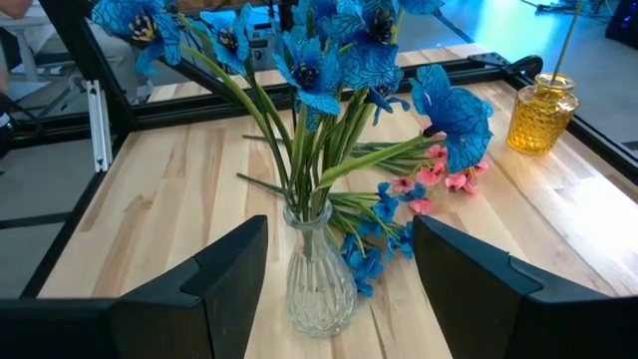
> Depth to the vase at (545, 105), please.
0.421m.
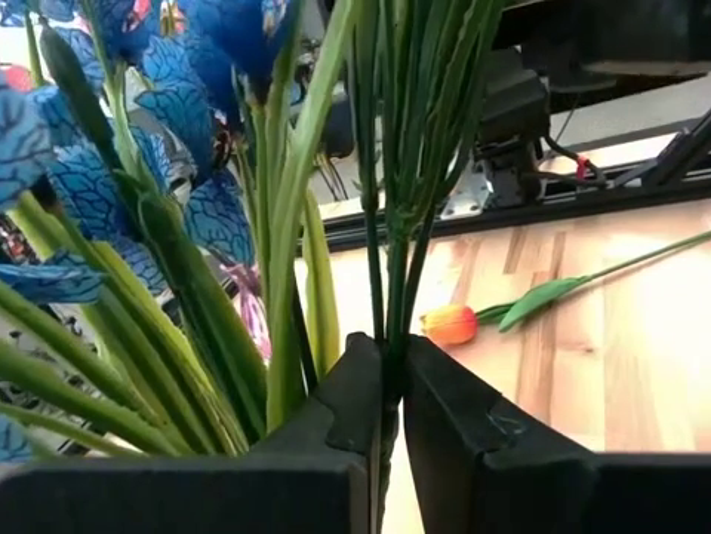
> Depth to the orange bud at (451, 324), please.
0.388m.
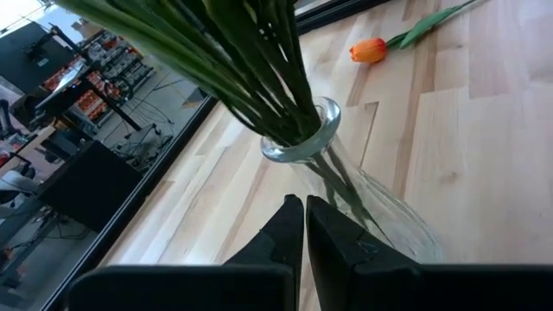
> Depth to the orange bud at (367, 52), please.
0.367m.
